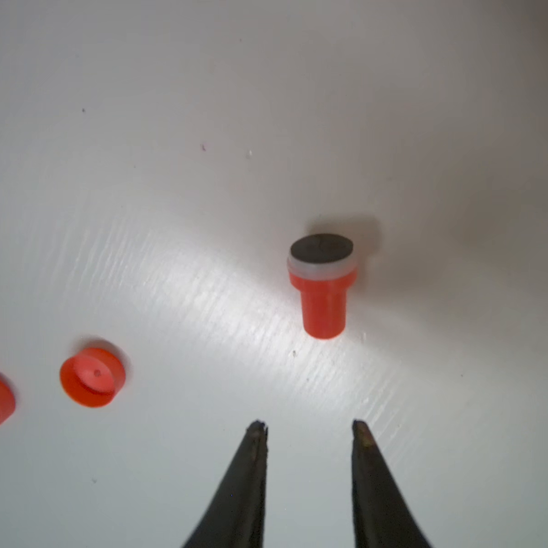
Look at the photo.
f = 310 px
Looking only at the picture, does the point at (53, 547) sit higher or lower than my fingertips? lower
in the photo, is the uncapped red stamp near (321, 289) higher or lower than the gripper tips higher
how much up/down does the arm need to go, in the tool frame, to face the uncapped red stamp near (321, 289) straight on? 3.3 cm up
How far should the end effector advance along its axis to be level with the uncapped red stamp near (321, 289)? ~3.3 cm
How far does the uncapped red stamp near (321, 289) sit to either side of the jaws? 0.4 cm right
